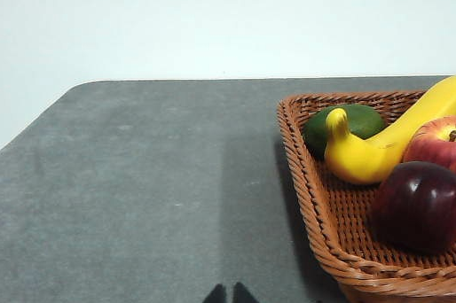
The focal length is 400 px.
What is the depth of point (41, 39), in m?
0.67
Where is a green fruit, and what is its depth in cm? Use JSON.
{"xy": [366, 122], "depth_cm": 39.5}
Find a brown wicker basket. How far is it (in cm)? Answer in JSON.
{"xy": [389, 283], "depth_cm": 20.7}
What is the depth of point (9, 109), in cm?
73.0
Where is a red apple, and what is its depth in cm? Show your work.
Pixel: (420, 211)
Edge pixels: (408, 247), (434, 164)
Size in the image = √((434 − 408)² + (247 − 164)²) = 87 px
Actual size ≈ 6.0 cm
Distance = focal length × actual size / size in the image = 400 × 6.0 / 87 = 27.6 cm
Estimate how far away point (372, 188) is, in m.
0.37
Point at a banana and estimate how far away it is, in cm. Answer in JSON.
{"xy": [362, 162], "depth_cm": 33.7}
